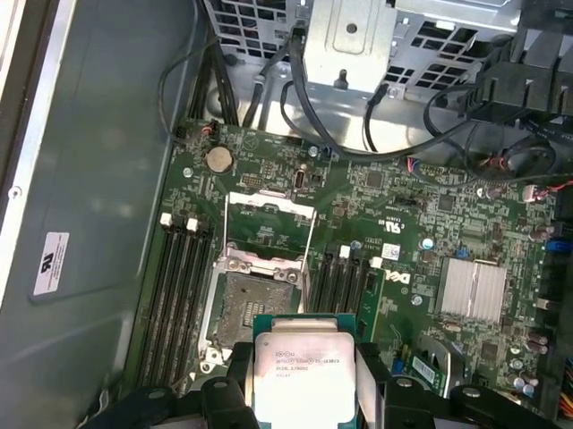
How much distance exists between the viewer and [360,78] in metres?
0.202

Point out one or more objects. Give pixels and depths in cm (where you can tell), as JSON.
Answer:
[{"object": "silver heatsink", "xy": [471, 289], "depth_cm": 26.1}, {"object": "cpu cover", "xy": [270, 204]}]

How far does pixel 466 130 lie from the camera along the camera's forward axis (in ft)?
0.914

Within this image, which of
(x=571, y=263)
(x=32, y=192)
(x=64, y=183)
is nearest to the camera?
(x=32, y=192)

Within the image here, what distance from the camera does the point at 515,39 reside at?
20.7 cm

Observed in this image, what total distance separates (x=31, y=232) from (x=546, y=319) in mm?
332

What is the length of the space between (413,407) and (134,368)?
9.52 inches

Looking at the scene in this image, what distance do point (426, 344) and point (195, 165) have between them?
214 mm

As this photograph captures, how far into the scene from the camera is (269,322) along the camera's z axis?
155 mm

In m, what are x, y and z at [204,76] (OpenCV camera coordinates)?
(-0.068, -0.122, 0.303)

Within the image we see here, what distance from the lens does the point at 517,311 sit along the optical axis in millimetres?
270

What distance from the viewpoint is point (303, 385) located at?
0.496 ft

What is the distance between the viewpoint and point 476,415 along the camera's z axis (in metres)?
0.097

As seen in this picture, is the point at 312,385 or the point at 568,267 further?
the point at 568,267

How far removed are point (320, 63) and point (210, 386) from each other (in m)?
0.175

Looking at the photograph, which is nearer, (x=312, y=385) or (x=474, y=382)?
(x=312, y=385)

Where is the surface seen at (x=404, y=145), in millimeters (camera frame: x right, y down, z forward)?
(99, -61, 294)

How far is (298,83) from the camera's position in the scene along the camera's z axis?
0.714ft
